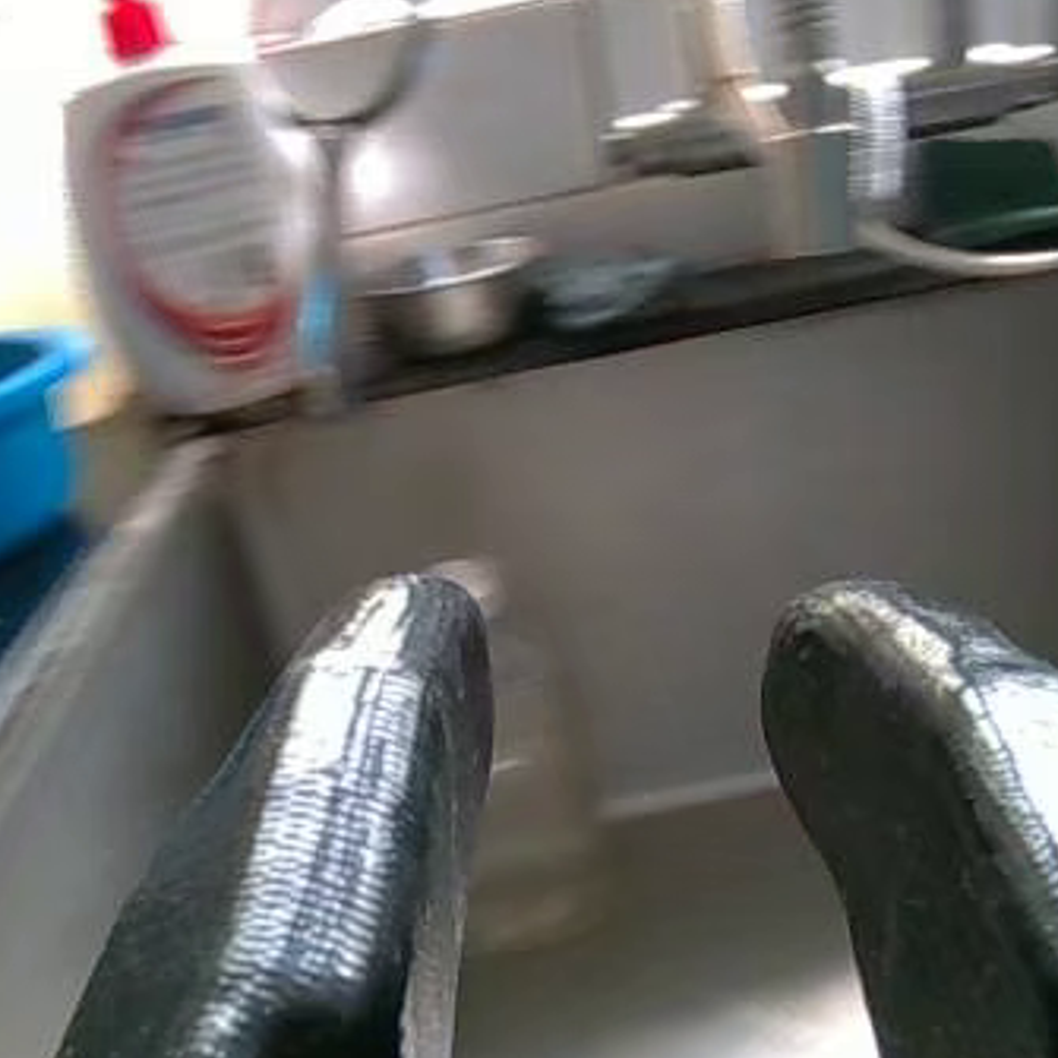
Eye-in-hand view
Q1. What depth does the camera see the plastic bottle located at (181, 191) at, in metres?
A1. Somewhere near 0.486 m.

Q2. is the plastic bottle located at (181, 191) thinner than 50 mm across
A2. No

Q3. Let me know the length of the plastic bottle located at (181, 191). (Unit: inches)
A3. 6.1 in end to end.

